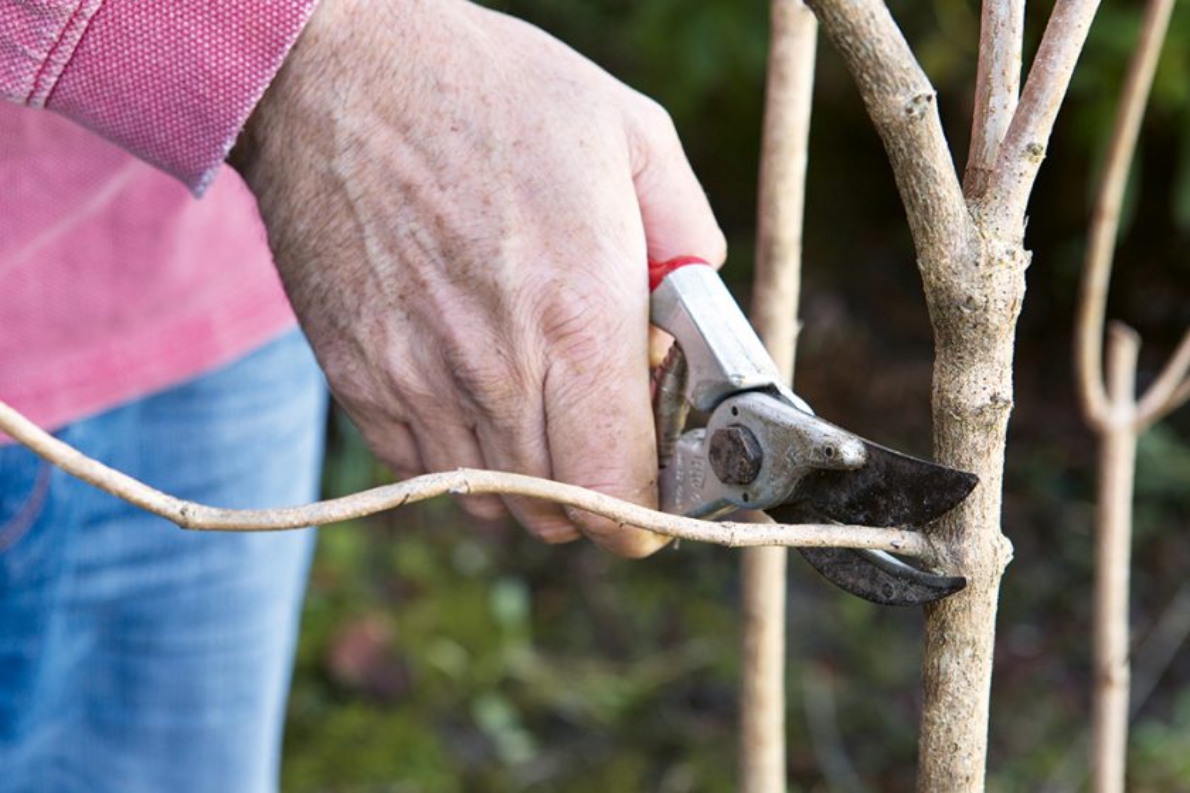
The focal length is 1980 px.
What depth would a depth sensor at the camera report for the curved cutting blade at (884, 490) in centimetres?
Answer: 51.0
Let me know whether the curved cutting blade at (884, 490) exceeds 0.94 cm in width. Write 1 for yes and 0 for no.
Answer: 1
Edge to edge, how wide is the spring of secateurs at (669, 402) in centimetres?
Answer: 1.1
